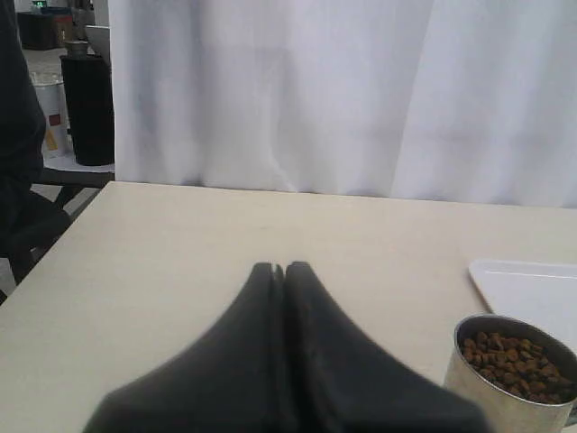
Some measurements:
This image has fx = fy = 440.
### Say the depth of the point at 484,171. Roughly is fine.
68 cm

### Determine the distance from the point at 251,102 to the point at 548,31. Roughly is fine.
41 cm

### How far from the camera would you say the point at 21,345 is? Roughly is fine.
38 cm

### How far does the point at 292,136 lie from the point of view of this shot? Roughly is fine.
65 cm

